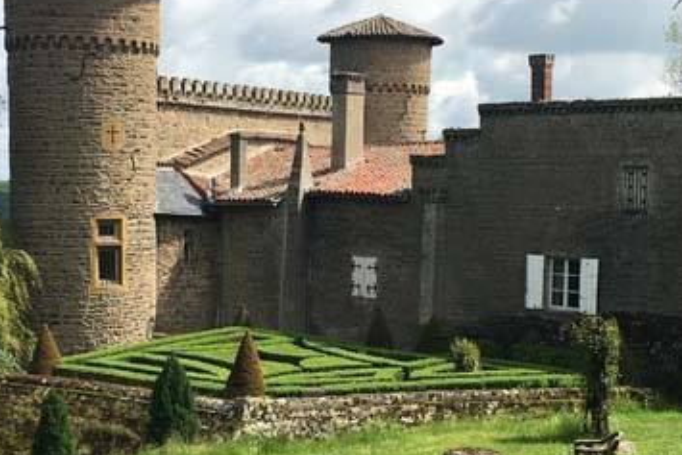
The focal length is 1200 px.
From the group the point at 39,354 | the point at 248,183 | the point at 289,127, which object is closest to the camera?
the point at 39,354

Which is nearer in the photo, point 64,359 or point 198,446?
point 198,446

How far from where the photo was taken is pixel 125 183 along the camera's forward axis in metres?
29.8

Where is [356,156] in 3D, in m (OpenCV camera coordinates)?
(0.43, -1.99, 33.54)

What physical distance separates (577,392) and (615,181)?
559cm

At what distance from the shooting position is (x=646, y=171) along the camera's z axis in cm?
2671

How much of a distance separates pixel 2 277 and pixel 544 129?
13.1m

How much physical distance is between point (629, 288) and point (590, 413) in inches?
285

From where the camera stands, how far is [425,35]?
41.1 meters

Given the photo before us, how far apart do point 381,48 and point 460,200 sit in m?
12.6

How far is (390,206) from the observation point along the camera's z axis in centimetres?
3098

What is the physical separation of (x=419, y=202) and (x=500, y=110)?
3240 mm

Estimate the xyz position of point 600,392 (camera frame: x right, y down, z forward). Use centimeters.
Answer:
(430, 273, 2003)

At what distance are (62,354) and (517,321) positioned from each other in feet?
36.2

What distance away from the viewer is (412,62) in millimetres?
41378

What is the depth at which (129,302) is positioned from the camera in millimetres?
30239

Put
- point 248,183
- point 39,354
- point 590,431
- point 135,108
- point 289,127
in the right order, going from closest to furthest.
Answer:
1. point 590,431
2. point 39,354
3. point 135,108
4. point 248,183
5. point 289,127

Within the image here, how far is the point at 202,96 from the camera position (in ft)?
132

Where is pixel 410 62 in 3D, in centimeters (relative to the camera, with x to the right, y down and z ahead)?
(240, -573, 4135)

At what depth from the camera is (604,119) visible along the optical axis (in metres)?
27.3

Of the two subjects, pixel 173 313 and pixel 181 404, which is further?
pixel 173 313

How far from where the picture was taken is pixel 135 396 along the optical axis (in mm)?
22279

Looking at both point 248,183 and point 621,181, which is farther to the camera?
point 248,183
